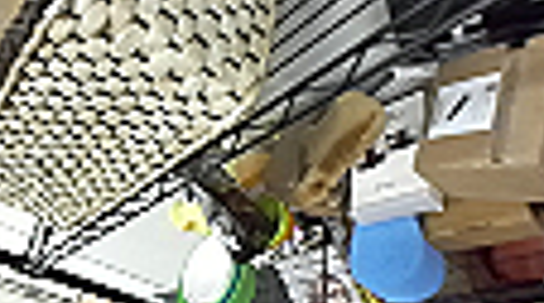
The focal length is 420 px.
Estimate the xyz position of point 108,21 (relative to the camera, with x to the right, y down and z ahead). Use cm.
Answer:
(-11.1, -8.9, 27.4)

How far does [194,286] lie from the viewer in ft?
2.927

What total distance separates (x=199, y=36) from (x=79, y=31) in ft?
0.292

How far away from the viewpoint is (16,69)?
0.290 metres

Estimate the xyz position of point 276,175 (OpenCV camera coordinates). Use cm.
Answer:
(0.6, 4.1, 72.3)

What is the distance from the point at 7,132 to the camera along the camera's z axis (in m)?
0.365

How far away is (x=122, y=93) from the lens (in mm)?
323

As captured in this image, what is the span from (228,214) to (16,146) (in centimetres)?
40.1

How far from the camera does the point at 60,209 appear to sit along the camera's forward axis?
0.502 meters

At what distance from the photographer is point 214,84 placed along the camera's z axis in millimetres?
328

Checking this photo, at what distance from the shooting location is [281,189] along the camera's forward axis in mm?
708

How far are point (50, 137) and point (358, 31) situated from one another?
49.6 cm

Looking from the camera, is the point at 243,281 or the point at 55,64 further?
the point at 243,281

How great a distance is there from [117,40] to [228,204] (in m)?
0.479

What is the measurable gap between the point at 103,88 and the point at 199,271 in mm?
665

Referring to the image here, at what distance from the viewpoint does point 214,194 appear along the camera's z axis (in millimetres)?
700

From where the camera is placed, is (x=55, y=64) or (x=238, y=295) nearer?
(x=55, y=64)

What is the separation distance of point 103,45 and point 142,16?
0.033m

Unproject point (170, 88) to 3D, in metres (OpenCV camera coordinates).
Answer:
(-0.080, -0.049, 0.323)

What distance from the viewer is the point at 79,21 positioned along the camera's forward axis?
0.862ft
